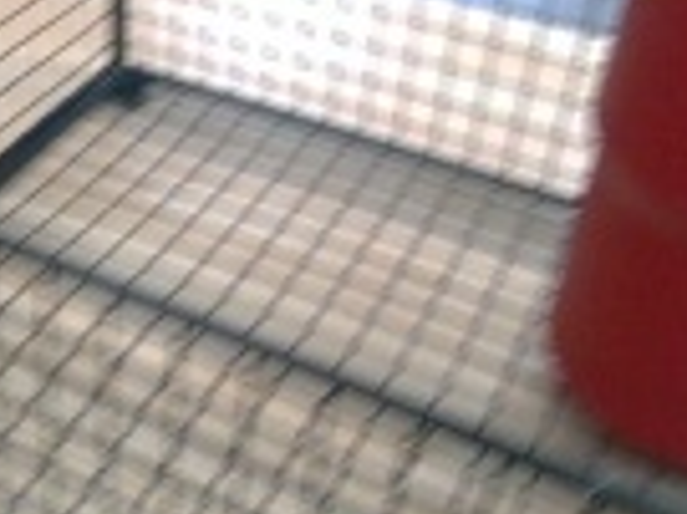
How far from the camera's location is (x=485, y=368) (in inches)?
12.73

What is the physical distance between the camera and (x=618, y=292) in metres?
0.276

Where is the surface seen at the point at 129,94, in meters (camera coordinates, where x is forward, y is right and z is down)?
(0.412, -0.081, -0.061)

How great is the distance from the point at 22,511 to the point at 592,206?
154 mm

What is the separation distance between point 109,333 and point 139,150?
9.2cm

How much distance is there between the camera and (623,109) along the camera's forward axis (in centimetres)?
25.6

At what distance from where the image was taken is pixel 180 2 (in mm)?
475

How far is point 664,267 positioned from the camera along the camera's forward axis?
26.2 cm

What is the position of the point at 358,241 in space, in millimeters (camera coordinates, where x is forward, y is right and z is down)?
(359, 3, -5)

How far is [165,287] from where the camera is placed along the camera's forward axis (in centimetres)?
33.0

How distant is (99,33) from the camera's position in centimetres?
44.9

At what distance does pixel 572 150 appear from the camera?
41.6 cm

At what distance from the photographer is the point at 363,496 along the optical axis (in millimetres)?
284

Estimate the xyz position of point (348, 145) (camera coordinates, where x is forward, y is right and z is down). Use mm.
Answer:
(399, 0, -40)
